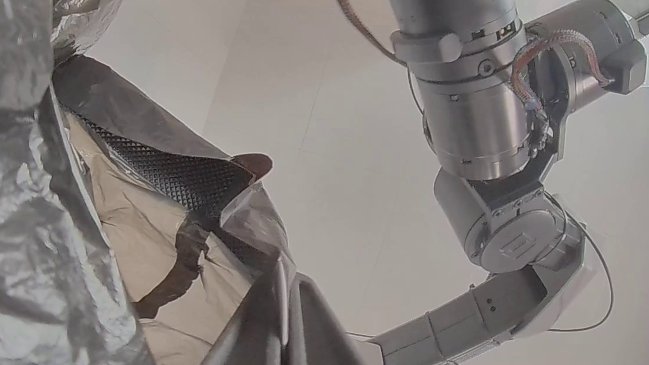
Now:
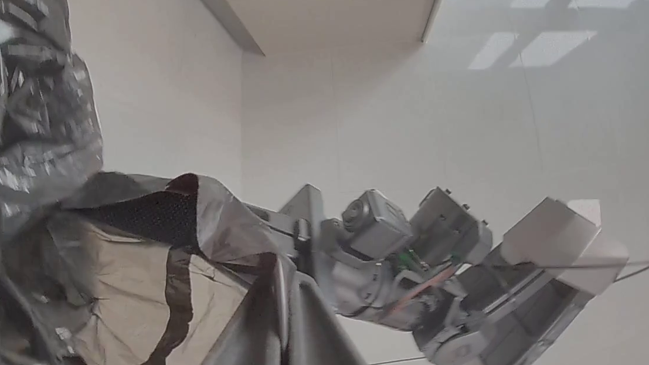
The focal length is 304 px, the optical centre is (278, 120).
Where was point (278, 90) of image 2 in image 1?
[275, 33]
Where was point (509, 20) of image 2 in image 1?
hidden
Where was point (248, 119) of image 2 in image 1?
[237, 51]
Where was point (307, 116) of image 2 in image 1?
[294, 68]
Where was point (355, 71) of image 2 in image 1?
[356, 41]
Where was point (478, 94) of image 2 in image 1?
hidden
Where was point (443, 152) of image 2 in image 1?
[410, 148]
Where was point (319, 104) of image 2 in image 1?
[310, 61]
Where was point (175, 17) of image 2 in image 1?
out of view
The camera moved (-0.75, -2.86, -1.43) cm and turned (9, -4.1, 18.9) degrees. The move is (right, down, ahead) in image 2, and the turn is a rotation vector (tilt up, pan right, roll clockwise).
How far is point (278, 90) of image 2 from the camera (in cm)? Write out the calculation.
Match in image 1: (275, 33)
Lens distortion: small
Without the rotation = (275, 33) rotated by (-9, 4.1, -18.9) degrees = (277, 84)
Disparity in y = 84 - 90 = -6 px, too small to triangulate
Depth by eye ≈ 126.8 cm
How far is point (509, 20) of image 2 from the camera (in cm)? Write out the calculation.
Match in image 1: hidden, so can't triangulate
Depth by eye ≈ 106.0 cm
